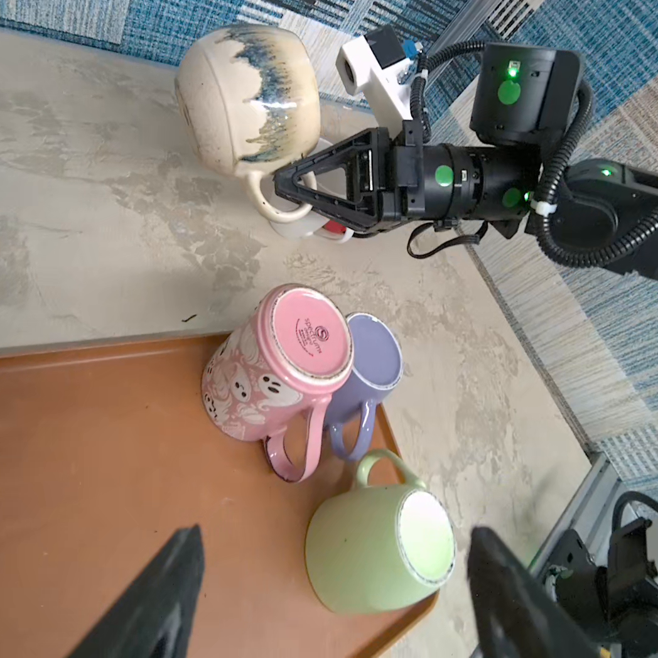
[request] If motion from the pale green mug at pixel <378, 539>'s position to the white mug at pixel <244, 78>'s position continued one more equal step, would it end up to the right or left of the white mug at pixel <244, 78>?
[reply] left
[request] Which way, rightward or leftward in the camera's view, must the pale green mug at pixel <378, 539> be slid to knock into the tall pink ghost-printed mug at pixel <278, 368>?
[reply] leftward
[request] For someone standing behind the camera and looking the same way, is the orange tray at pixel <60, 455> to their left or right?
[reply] left
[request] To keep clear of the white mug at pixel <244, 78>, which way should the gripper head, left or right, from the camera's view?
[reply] right
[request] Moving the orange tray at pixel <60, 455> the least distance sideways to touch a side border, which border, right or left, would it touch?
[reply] left
